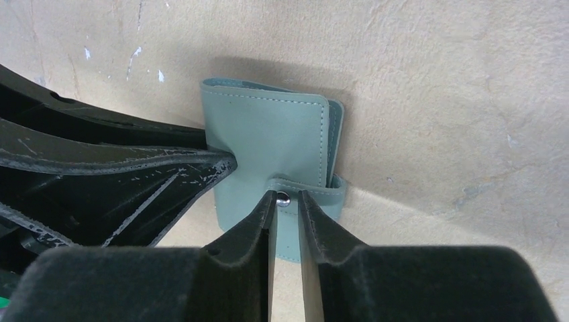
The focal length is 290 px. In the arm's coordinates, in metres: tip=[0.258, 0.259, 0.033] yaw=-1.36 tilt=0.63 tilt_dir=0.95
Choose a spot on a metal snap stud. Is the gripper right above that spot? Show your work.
Metal snap stud: pixel (283, 199)
Where the gripper would land: (290, 191)
Error right in the image ~ -0.003 m
Error up in the image ~ -0.005 m
Image right, in the arm's axes = (cos(yaw), sin(yaw)) = (cos(-1.36), sin(-1.36)) = (0.209, -0.978)
Image up, in the arm's axes = (-sin(yaw), cos(yaw)) = (0.978, 0.209)
Move = error right * image right + error up * image up = -0.003 * (0.209, -0.978) + (-0.005) * (0.978, 0.209) = (-0.006, 0.002) m
New position = tip + move = (0.258, 0.259) + (-0.006, 0.002) = (0.252, 0.261) m
Distance to move = sqrt((-0.006)**2 + 0.002**2) = 0.006 m
Lined up (within 0.02 m)? 0.006 < 0.02, so yes
